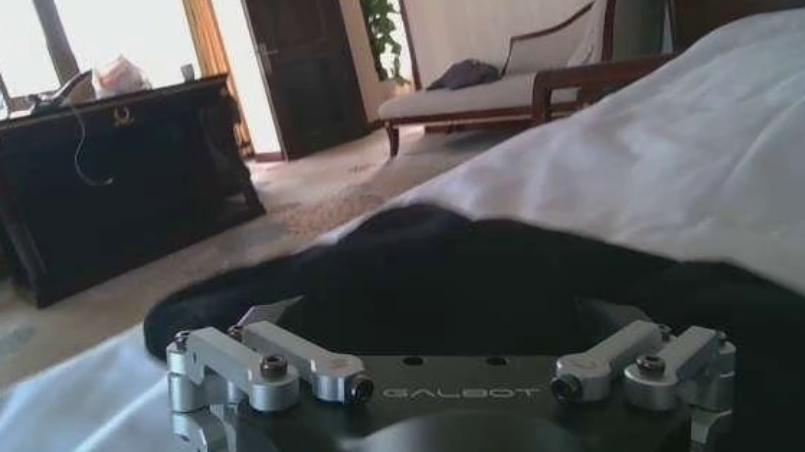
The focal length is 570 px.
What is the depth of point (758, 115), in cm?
47.0
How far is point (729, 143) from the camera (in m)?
0.42
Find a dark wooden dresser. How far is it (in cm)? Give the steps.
Position in the image: (98, 187)
Edges: (88, 104), (153, 258)
Size in pixels = √((153 - 88)² + (258 - 104)²) = 167 px
Real size ≈ 79.6 cm
Distance = focal length · real size / size in pixels = 570 · 79.6 / 167 = 271.7 cm
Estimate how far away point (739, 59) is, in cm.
82.1
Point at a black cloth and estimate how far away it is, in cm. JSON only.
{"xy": [470, 72], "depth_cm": 366.7}
